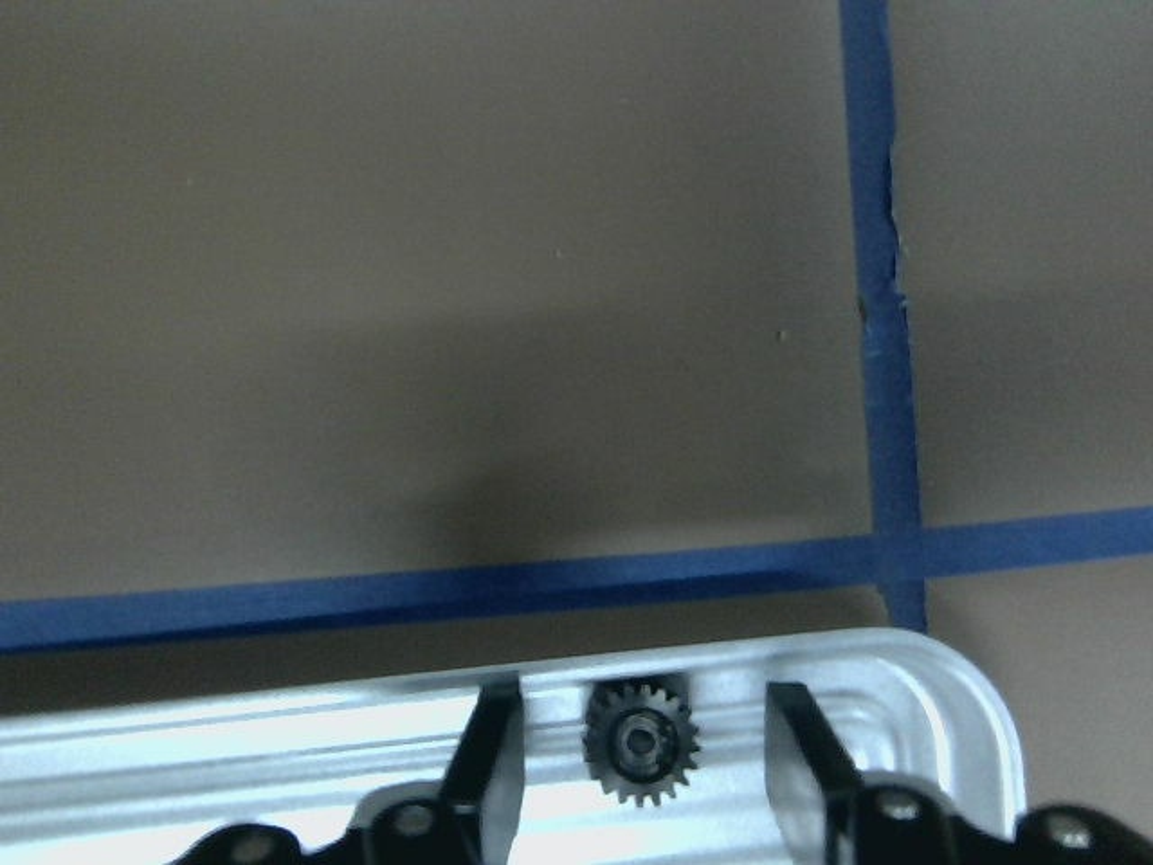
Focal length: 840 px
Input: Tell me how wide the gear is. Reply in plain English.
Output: It measures about 2.0cm.
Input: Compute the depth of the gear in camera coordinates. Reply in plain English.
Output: The depth is 15.2cm.
